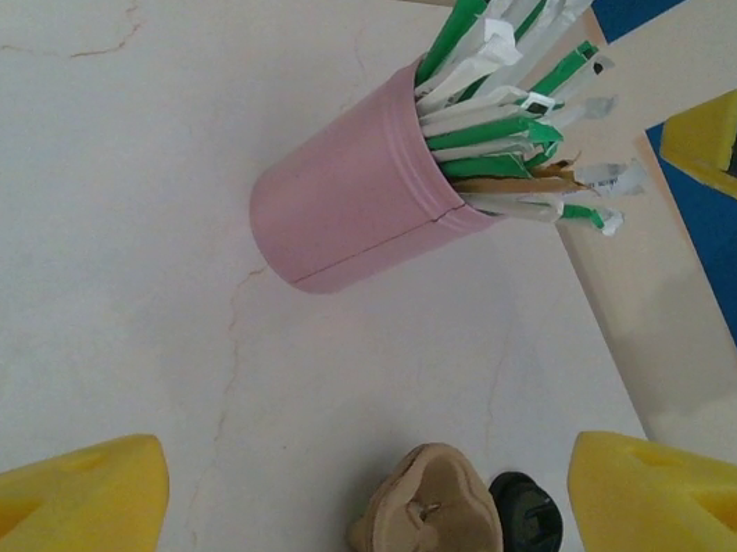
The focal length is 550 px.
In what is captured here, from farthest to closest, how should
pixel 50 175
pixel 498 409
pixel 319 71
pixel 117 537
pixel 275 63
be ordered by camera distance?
pixel 498 409, pixel 319 71, pixel 275 63, pixel 50 175, pixel 117 537

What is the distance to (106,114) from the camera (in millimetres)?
324

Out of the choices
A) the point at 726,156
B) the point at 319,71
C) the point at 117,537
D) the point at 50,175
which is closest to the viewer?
the point at 117,537

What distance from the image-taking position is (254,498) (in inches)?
12.75

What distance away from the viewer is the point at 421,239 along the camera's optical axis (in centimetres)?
31.0

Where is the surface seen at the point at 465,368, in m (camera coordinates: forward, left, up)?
(0.490, -0.086, -0.082)

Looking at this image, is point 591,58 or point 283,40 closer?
point 591,58

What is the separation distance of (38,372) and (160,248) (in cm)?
9.5

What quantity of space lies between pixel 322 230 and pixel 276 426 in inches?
5.00

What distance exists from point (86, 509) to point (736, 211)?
70.1cm

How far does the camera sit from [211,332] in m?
0.334

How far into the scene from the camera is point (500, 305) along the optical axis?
0.556m

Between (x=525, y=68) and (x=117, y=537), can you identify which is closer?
(x=117, y=537)

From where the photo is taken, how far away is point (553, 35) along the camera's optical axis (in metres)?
0.284

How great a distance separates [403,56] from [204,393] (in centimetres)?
40.7

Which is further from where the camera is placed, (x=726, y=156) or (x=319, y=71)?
(x=319, y=71)

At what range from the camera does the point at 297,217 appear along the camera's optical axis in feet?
1.125

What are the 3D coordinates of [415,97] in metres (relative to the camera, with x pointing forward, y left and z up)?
(0.274, -0.024, 0.090)

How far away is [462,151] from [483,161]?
11 mm

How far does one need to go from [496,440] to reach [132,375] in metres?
0.324

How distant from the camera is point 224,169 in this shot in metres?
0.372

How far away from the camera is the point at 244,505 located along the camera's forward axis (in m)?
0.319

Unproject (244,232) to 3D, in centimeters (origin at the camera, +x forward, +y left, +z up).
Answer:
(37.1, 8.4, 3.0)
